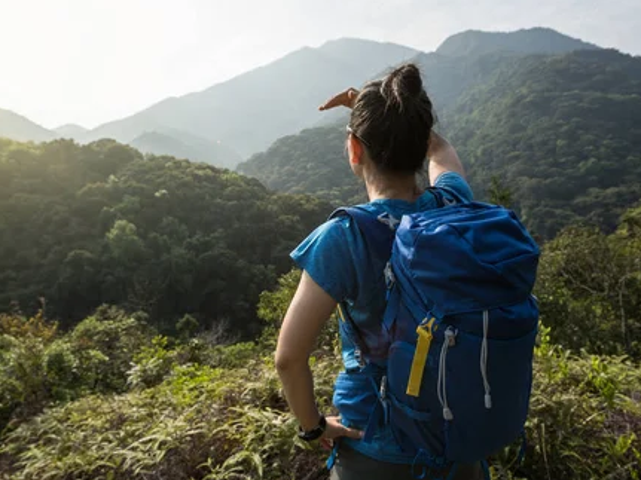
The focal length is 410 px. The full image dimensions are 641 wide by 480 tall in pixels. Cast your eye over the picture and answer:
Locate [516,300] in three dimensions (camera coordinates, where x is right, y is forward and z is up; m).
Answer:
(0.44, 0.96, -0.14)

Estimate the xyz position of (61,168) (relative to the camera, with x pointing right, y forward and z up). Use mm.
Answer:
(-24694, 37876, 6821)

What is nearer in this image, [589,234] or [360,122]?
[360,122]

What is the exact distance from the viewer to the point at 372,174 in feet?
3.77

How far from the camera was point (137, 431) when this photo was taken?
7.98ft

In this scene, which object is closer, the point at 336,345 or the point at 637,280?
the point at 336,345

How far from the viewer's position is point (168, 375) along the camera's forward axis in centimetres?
458

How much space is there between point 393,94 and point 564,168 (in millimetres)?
79329

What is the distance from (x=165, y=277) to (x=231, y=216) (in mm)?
9573

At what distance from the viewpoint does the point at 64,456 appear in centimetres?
236

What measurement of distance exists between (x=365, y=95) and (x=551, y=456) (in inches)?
74.3

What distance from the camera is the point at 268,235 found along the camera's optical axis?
37.7 metres

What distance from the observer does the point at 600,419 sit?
7.07 feet

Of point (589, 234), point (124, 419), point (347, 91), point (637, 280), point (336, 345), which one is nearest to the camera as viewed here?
point (347, 91)

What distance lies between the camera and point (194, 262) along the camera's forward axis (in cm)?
3169

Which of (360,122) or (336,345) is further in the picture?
(336,345)

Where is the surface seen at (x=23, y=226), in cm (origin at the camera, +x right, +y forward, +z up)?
(-2308, 3071, 105)

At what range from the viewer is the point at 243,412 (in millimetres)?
2384

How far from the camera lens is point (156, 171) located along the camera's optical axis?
40783mm

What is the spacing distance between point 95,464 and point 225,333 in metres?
24.4

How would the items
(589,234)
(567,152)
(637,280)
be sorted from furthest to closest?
(567,152)
(589,234)
(637,280)

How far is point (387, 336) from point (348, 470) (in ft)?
1.29

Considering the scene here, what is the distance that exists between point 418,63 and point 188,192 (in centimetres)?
3937
